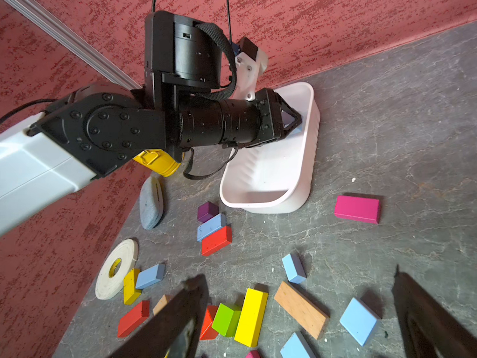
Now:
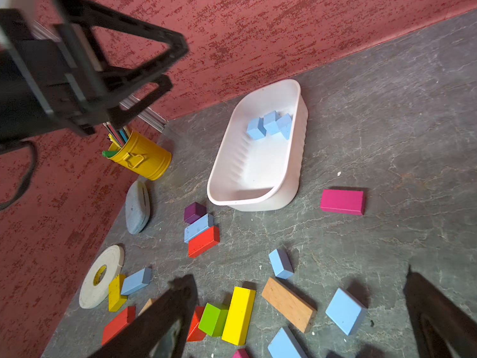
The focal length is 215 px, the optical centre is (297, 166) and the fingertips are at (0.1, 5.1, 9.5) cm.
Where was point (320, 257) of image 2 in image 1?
[334, 264]
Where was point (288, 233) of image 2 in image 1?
[300, 237]
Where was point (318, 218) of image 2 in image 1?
[332, 224]
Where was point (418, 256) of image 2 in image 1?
[435, 269]
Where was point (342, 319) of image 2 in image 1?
[357, 329]
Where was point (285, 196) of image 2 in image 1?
[298, 200]
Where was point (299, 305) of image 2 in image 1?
[312, 311]
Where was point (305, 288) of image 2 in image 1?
[318, 294]
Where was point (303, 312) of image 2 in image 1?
[316, 319]
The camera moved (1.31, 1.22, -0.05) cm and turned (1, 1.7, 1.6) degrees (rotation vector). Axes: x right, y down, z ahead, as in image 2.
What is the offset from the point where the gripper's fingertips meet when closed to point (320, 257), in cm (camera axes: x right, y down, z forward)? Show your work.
Match in image 1: (334, 264)
Lens distortion: small, but non-square pixels can throw off triangulation
Depth by eye ≈ 29.4 cm
Right of the camera ≈ 3.2 cm
Down from the camera ≈ 11.6 cm
Offset = (right, down, depth) - fingertips = (3.2, 11.6, 29.4) - (0.1, 5.1, 9.5) = (3.1, 6.5, 19.9) cm
Between the fingers? no
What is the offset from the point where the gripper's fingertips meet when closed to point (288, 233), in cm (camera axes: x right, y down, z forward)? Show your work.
Match in image 1: (300, 237)
Lens distortion: small
Corrected for the turn = (300, 237) rotated by (-1, -1.7, -1.6) degrees = (296, 241)
Shift in x = 296 - 288 = 8 px, too small to triangulate
Depth by eye ≈ 33.5 cm
Right of the camera ≈ -1.5 cm
Down from the camera ≈ 9.7 cm
Offset = (right, down, depth) - fingertips = (-1.5, 9.7, 33.5) - (0.1, 5.1, 9.5) = (-1.6, 4.6, 24.0) cm
Between the fingers? no
